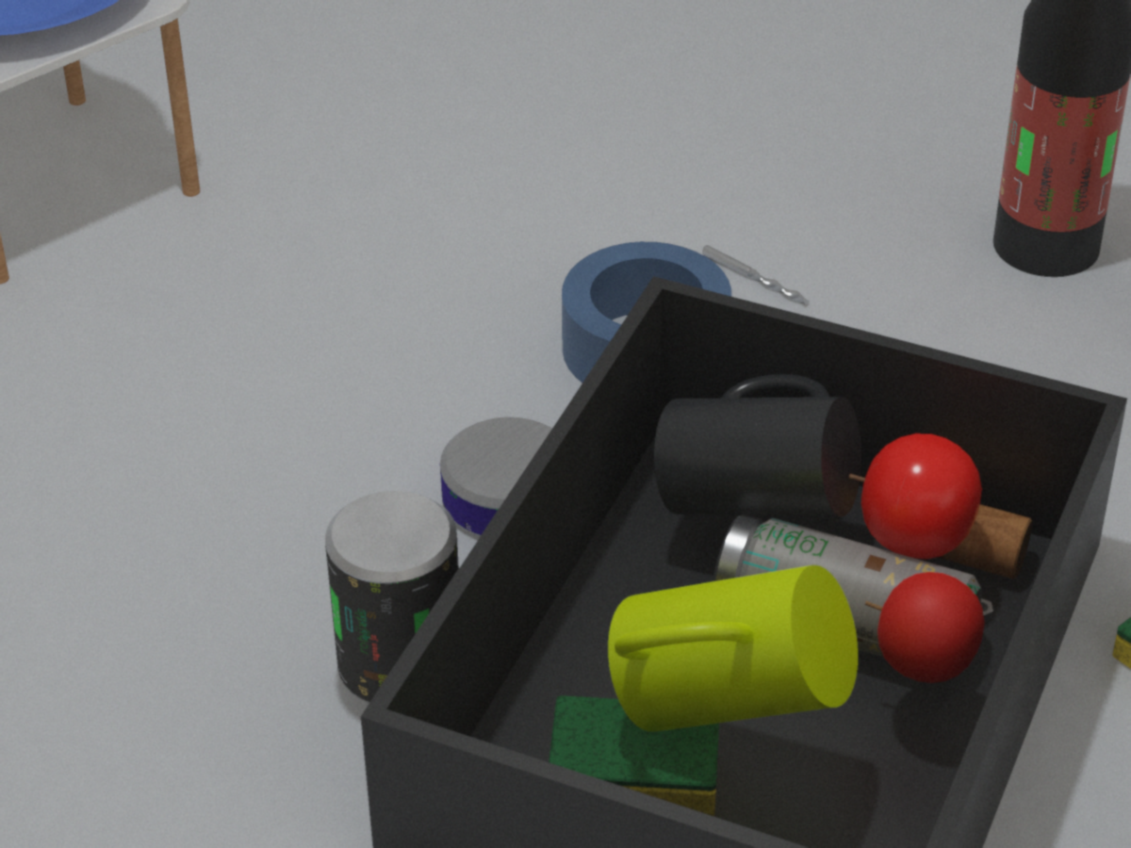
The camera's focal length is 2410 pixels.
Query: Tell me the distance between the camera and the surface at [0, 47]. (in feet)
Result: About 5.3 ft
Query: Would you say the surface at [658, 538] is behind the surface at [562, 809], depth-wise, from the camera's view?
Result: Yes
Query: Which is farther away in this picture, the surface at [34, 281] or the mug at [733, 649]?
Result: The surface at [34, 281]
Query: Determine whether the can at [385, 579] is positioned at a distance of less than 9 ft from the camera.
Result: Yes
